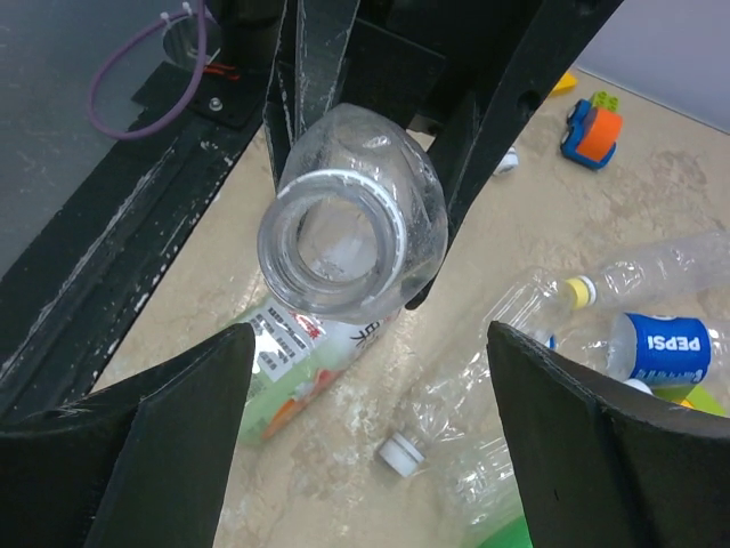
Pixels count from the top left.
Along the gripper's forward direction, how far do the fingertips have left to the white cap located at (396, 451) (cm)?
4.1
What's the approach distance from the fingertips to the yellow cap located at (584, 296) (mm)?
179
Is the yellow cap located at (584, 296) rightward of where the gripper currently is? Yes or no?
yes
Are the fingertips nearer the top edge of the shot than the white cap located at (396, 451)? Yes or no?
yes
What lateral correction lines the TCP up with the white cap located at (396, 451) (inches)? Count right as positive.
0.7
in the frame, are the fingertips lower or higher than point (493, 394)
higher
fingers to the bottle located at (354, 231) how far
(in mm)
62
